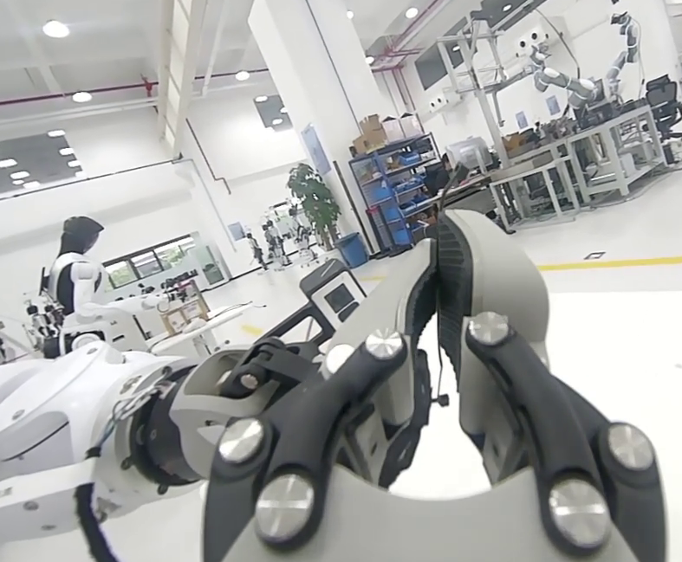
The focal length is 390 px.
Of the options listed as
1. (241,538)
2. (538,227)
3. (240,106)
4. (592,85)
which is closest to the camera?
(241,538)

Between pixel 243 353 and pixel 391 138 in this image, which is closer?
pixel 243 353

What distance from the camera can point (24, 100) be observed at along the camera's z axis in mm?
6912

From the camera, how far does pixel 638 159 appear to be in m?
3.393

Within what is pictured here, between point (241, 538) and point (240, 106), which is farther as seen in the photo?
point (240, 106)

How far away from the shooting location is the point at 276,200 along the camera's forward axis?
721.8 centimetres

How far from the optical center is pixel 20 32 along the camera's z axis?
5.735m

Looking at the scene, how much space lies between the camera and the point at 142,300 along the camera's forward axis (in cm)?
289.5

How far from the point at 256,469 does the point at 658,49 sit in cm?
712.2

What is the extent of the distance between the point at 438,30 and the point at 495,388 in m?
7.891

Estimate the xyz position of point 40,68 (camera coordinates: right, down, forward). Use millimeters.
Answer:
(-4102, -3081, 6376)

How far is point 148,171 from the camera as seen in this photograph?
7.642 m

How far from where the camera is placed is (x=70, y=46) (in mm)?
6257

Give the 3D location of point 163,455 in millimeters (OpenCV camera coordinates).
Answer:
(-85, 88, 241)

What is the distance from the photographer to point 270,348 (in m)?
0.197

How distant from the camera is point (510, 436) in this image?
0.245 feet

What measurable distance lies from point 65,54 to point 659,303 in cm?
803.1

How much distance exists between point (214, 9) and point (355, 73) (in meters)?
2.443

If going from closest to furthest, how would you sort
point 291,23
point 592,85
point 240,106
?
point 592,85 < point 291,23 < point 240,106

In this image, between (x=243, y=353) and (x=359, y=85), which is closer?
(x=243, y=353)

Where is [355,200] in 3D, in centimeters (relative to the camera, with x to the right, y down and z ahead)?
(22.8, -101.8, 481.6)

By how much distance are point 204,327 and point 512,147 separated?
3.572m

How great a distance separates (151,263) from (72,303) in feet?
16.135
